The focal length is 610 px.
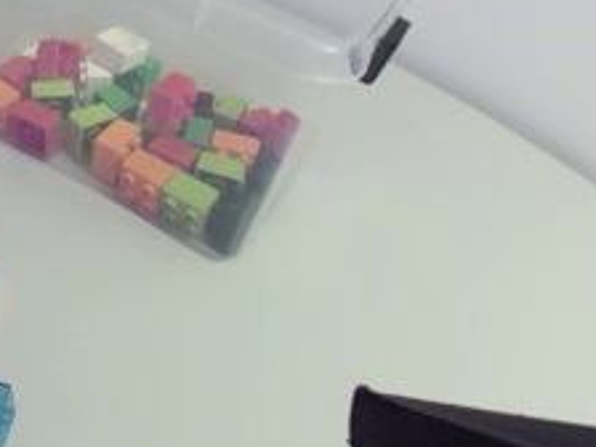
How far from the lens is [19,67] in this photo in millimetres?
347

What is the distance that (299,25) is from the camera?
42.7 centimetres

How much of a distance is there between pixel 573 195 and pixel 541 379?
0.266 metres

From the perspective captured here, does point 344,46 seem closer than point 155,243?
Yes

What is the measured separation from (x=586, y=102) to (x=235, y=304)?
1.565 ft

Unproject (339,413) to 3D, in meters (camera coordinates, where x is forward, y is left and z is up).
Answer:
(0.340, -0.027, -0.109)

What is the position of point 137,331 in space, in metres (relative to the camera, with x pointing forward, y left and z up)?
(0.334, 0.091, -0.062)

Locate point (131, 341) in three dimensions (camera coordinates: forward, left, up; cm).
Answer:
(32.8, 9.3, -6.7)

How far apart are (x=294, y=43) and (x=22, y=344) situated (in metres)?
0.213

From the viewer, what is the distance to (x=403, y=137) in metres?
0.566

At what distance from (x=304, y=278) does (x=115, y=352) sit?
5.46 inches

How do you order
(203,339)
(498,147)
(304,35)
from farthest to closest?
1. (498,147)
2. (203,339)
3. (304,35)

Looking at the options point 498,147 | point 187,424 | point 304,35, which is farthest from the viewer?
point 498,147

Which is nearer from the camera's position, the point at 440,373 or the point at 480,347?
the point at 440,373

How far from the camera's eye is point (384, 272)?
43.2 centimetres

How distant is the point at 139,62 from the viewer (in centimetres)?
30.6

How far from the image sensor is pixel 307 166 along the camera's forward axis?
487 mm

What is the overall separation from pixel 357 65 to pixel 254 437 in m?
0.198

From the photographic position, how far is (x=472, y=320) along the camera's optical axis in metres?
0.427

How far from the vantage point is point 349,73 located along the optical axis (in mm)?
270

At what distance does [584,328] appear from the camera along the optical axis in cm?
46.4

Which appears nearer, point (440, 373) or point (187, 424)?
point (187, 424)

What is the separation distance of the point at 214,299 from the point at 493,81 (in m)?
0.446
